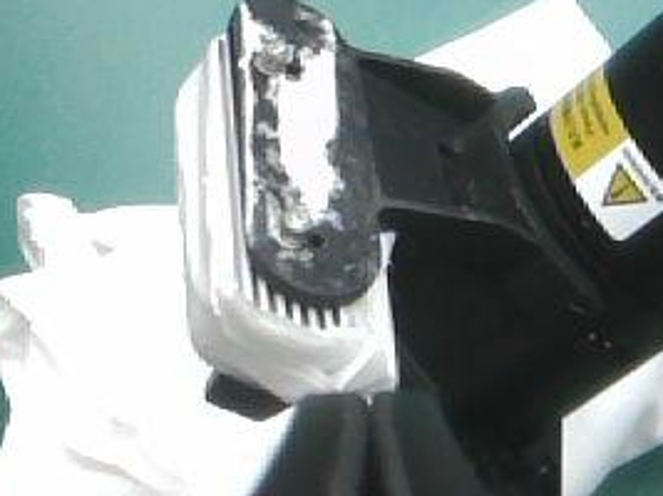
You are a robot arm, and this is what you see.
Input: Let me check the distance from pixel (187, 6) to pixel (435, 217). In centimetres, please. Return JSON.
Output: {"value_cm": 30.6}
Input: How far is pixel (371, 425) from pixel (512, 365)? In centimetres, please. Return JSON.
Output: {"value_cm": 17.4}
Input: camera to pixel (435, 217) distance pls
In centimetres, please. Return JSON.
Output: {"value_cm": 24.4}
